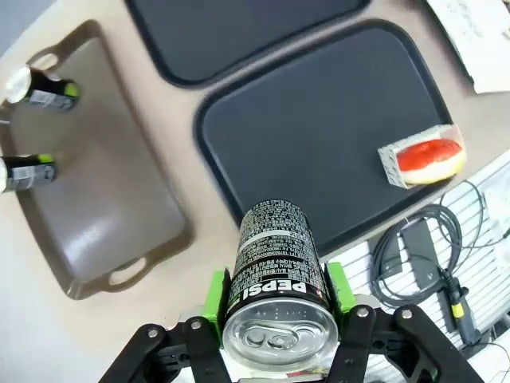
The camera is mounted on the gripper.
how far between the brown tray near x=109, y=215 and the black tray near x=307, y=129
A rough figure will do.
315 millimetres
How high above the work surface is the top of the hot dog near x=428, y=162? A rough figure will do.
90 millimetres
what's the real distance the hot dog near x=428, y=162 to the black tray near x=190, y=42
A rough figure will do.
345 millimetres
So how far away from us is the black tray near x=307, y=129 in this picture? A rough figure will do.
370 millimetres
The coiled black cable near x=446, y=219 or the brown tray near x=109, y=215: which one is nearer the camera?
the brown tray
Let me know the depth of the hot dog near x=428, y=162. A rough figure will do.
287 millimetres
